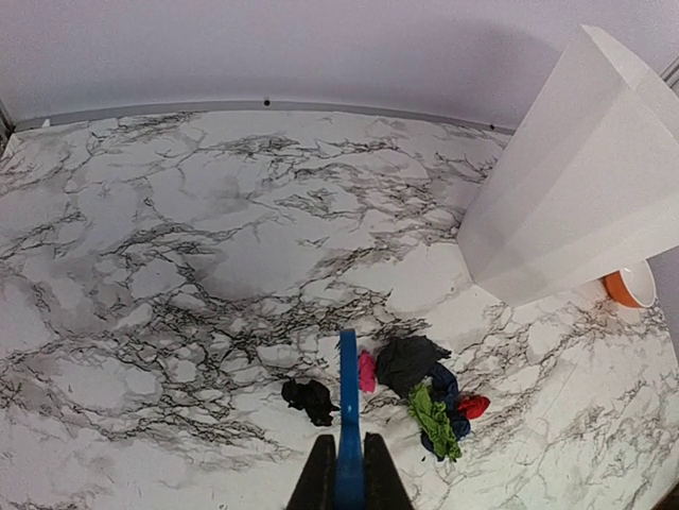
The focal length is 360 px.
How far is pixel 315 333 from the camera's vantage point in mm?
346

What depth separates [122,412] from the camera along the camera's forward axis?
26.4 centimetres

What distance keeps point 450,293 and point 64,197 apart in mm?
477

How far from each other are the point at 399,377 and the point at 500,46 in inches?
19.11

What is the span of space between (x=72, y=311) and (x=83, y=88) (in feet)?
1.059

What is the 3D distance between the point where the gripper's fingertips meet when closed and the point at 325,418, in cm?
22.1

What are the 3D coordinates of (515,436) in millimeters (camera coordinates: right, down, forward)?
(192, 198, 345)

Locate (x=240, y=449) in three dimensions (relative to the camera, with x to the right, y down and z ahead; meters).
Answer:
(-0.094, 0.167, 0.280)

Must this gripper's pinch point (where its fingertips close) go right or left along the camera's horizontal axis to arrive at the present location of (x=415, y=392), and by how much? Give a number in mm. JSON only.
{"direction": "right", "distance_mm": 65}

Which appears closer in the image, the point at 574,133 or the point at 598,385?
the point at 574,133

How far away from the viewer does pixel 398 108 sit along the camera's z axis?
1.801ft

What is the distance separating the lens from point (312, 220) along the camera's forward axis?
0.401 meters

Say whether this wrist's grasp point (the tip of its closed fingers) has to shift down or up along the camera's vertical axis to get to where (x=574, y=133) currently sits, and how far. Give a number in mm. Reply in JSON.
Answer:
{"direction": "up", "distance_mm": 153}

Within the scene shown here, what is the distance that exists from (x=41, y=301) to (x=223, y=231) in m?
0.219

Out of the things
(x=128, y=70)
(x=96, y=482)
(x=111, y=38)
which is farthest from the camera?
(x=128, y=70)

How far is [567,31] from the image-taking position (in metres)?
0.408

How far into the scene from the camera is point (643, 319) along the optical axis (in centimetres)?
49.0

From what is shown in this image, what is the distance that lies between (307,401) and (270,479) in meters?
0.083

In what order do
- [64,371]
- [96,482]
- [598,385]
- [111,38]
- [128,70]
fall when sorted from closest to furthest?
[96,482]
[64,371]
[111,38]
[128,70]
[598,385]

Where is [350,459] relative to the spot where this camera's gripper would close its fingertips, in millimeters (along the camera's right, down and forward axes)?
(0, -5, -15)

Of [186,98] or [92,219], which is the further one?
[186,98]

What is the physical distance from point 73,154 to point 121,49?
0.149 metres

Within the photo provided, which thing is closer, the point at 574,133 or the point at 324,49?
the point at 574,133

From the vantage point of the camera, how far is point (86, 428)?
0.246 metres

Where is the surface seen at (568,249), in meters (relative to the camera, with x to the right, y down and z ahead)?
(0.202, -0.012, 0.284)

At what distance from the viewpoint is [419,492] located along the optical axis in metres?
0.297

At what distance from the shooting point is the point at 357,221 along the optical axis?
415mm
